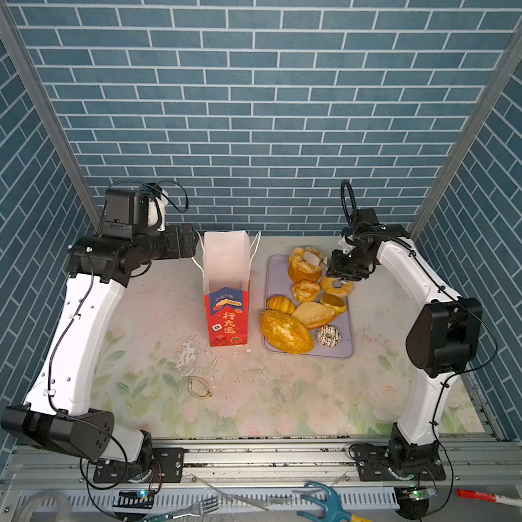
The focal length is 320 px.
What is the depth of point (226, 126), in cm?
94.4
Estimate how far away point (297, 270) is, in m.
1.064
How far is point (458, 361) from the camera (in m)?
0.546
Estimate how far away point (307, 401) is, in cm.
85.3
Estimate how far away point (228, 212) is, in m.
1.196
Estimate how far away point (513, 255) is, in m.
0.800
